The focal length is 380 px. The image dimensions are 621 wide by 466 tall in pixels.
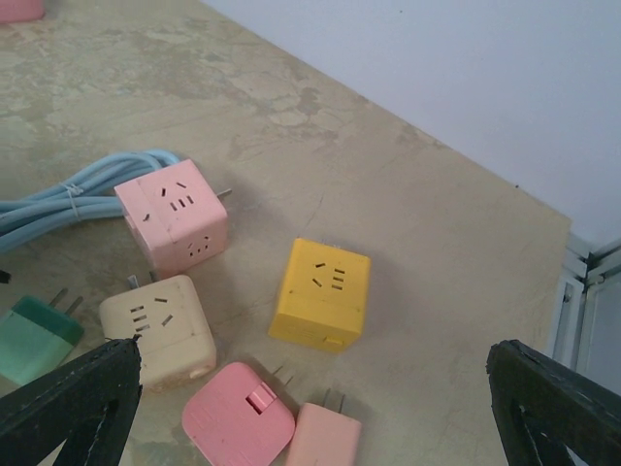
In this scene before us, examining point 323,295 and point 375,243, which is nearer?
point 323,295

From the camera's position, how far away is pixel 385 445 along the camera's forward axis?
27.2cm

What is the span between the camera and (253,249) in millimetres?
329

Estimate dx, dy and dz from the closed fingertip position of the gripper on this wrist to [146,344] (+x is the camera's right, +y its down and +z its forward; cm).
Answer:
(-9.6, 3.2, 12.4)

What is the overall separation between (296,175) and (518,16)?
245mm

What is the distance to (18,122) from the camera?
1.123 feet

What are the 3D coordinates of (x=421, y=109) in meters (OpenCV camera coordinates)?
(0.129, -0.142, 0.443)

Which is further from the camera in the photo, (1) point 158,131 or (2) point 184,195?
(1) point 158,131

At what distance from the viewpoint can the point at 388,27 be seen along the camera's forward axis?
1.306ft

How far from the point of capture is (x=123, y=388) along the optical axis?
87 millimetres

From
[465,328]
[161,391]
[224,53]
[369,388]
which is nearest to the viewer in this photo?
[161,391]

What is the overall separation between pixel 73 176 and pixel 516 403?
332 millimetres

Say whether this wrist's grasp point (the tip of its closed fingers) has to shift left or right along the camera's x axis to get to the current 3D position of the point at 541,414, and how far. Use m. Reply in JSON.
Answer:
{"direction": "right", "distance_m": 0.044}

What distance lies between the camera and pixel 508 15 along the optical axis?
0.336 metres

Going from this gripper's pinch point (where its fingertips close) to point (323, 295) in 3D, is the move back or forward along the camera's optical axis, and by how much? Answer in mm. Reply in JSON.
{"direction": "forward", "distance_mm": 161}

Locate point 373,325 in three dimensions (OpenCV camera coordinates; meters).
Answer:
(0.052, 0.079, 0.317)

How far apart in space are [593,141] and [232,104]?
0.370 metres

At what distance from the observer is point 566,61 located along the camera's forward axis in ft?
1.109

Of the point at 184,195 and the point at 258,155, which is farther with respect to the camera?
the point at 258,155

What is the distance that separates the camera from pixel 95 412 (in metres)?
0.077

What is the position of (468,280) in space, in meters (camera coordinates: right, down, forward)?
(0.151, 0.047, 0.362)

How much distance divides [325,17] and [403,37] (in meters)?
0.093

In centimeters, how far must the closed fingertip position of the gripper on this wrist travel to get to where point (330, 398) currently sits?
20.6

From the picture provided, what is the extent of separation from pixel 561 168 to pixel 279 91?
1.057 feet

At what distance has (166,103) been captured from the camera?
0.393 m

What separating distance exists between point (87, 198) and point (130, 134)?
0.095m

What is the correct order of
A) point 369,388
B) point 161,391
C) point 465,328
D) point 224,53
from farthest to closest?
point 224,53 → point 465,328 → point 369,388 → point 161,391
